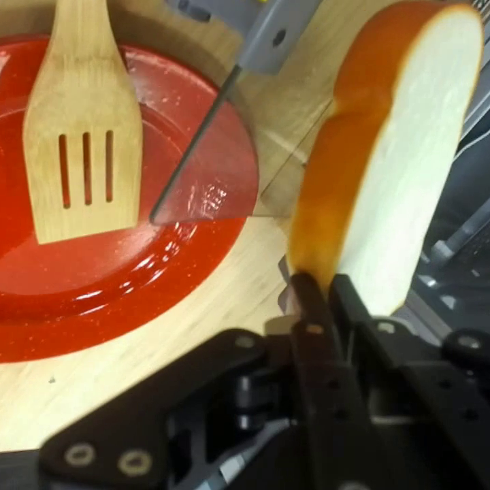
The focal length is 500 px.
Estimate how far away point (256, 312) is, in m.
0.544
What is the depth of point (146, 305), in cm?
41.2
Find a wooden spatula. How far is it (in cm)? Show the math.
Pixel: (86, 162)
Endpoints: (24, 123), (140, 117)
Apparent size = sqrt((140 - 24)^2 + (123 - 117)^2) = 116 px
True size: about 5.4 cm
Depth = focal length * true size / apparent size = 500 * 5.4 / 116 = 23.3 cm
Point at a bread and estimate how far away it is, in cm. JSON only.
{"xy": [398, 156], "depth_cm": 17.1}
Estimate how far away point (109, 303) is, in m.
0.397
